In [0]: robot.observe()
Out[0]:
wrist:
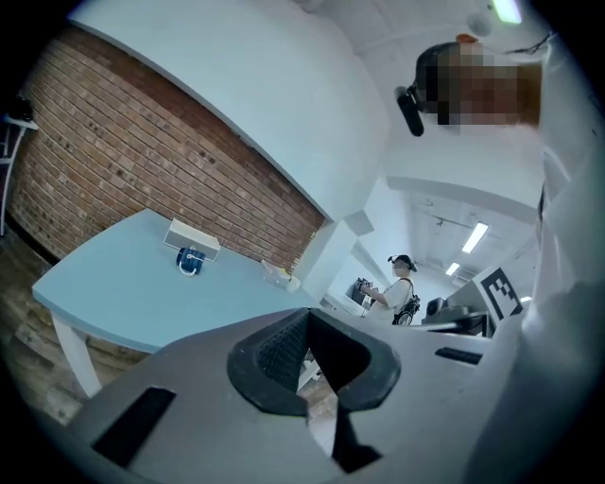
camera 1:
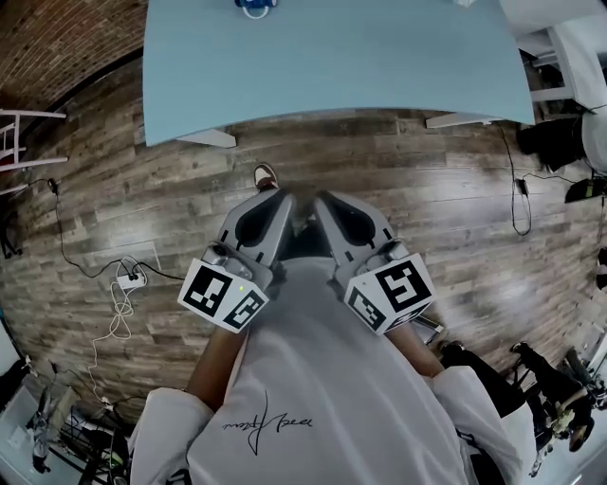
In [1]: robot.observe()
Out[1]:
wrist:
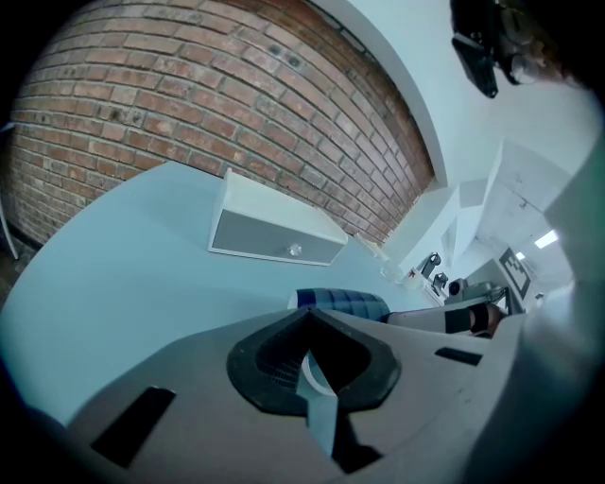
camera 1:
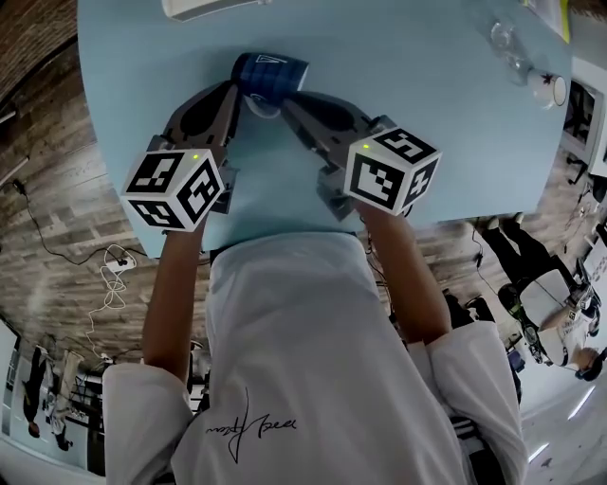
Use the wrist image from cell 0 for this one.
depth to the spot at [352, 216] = 1.30 metres
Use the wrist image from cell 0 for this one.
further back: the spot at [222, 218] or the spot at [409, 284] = the spot at [409, 284]
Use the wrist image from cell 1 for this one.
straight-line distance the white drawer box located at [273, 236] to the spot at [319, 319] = 0.14 metres
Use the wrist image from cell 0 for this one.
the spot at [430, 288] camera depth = 4.16 metres
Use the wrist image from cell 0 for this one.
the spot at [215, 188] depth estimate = 0.78 metres
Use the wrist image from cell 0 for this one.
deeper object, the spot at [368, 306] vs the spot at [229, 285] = the spot at [368, 306]
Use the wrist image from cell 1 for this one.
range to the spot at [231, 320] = 0.12 metres
